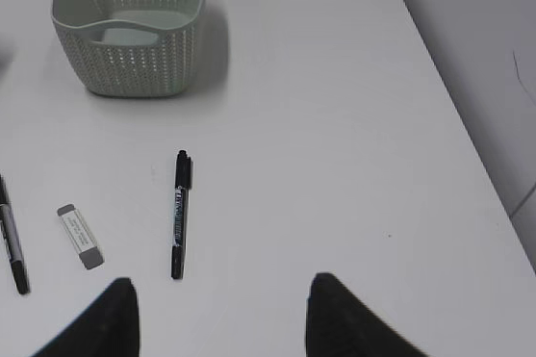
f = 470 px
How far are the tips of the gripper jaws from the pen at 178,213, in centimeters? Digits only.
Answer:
29.1
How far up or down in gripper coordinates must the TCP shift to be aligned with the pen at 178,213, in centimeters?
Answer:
9.5 down
